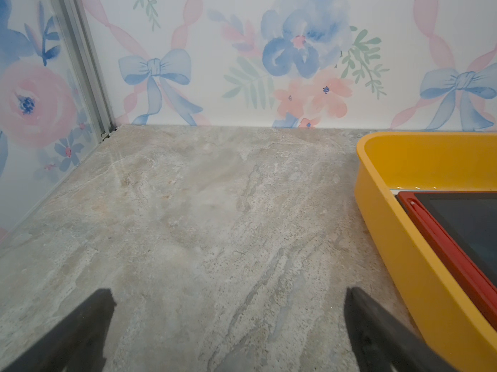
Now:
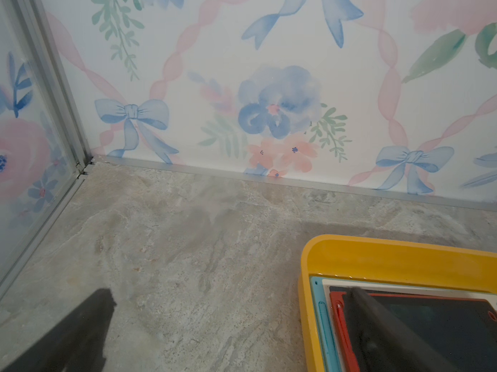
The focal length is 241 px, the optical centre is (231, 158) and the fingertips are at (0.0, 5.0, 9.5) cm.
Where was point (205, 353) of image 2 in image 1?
[253, 263]
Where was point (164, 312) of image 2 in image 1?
[200, 229]
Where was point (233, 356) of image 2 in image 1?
[288, 265]
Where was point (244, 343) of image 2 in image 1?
[299, 253]
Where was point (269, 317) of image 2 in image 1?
[325, 230]
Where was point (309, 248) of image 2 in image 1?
[363, 143]
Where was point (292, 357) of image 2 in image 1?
[363, 265]
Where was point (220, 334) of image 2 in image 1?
[269, 246]
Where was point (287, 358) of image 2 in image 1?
[356, 265]
